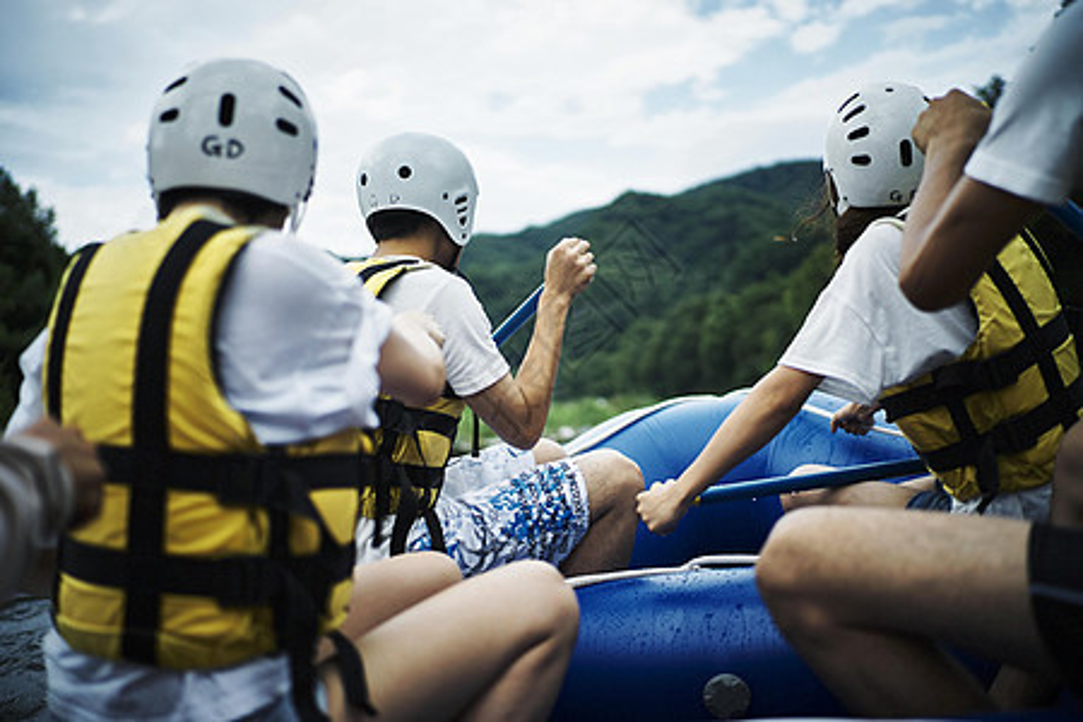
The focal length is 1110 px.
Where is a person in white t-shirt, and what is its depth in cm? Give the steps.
Position in the image: (882, 342)
Edge pixels: (872, 501), (901, 87)
Apparent size = sqrt((901 - 872)**2 + (501 - 87)**2) = 415 px
True size ~ 75.0 cm
Distance from the camera = focal length * true size / apparent size = 1110 * 75.0 / 415 = 200.6 cm
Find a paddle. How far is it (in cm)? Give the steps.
Position in the image: (809, 480)
Edge pixels: (696, 499), (922, 465)
Apparent size = sqrt((922 - 696)**2 + (499 - 465)**2) = 229 px
True size ~ 50.0 cm
Distance from the camera = focal length * true size / apparent size = 1110 * 50.0 / 229 = 242.4 cm
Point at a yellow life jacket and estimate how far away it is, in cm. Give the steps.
Position in the image: (188, 472)
Edge pixels: (121, 237), (241, 660)
Apparent size = sqrt((241 - 121)**2 + (660 - 237)**2) = 440 px
True size ~ 60.5 cm
Distance from the camera = focal length * true size / apparent size = 1110 * 60.5 / 440 = 152.6 cm
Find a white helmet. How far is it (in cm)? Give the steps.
Position in the image: (234, 133)
Edge pixels: (152, 123), (314, 143)
Apparent size = sqrt((314 - 152)**2 + (143 - 123)**2) = 163 px
True size ~ 25.1 cm
Distance from the camera = focal length * true size / apparent size = 1110 * 25.1 / 163 = 170.9 cm
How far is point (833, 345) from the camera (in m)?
1.96
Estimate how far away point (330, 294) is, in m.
1.56
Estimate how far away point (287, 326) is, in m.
1.53
